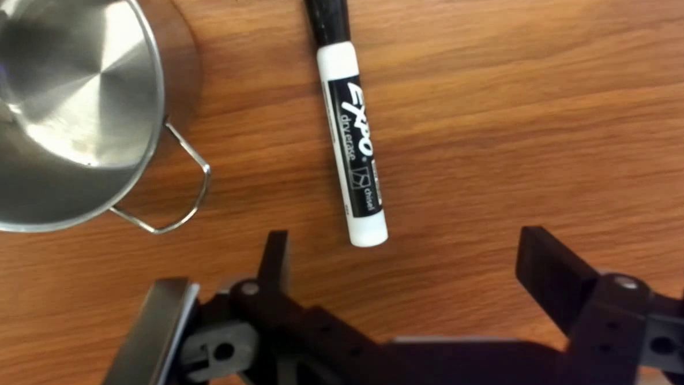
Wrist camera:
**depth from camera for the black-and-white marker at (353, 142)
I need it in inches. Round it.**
About 8 inches from the camera.

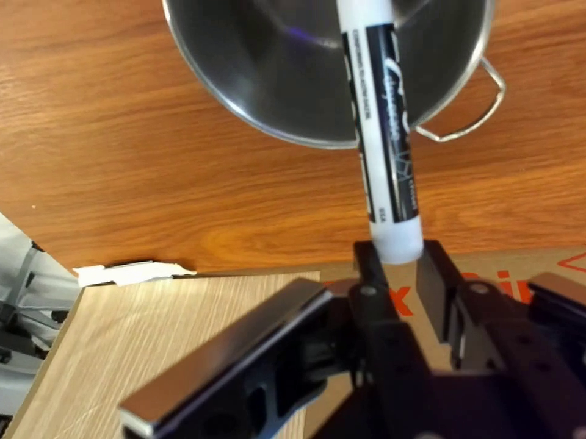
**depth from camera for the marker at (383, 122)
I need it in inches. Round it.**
About 6 inches from the camera.

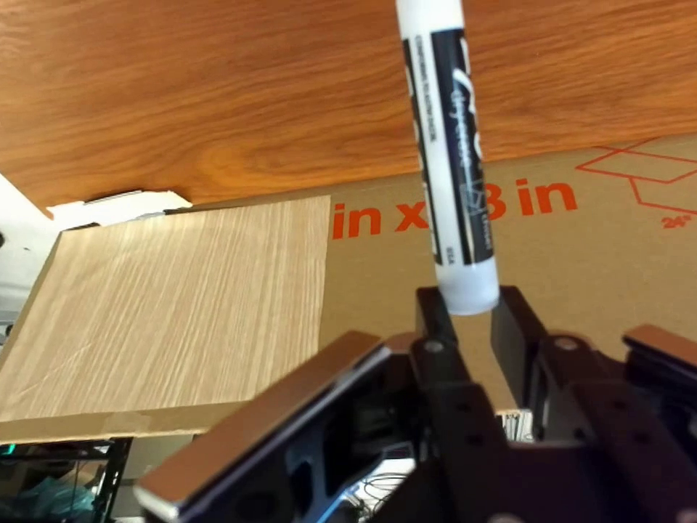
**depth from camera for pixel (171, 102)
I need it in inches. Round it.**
About 13 inches from the camera.

